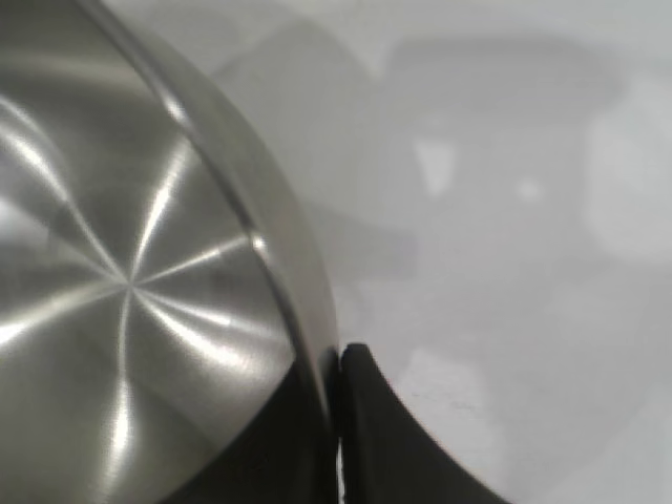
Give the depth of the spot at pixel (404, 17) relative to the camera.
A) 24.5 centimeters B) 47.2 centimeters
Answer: A
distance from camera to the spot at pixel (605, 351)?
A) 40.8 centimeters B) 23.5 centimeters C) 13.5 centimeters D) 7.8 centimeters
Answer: B
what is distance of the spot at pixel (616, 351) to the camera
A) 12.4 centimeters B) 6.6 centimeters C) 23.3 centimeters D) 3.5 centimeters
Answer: C
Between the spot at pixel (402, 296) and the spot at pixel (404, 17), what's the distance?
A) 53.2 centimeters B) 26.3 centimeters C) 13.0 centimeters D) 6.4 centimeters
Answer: C
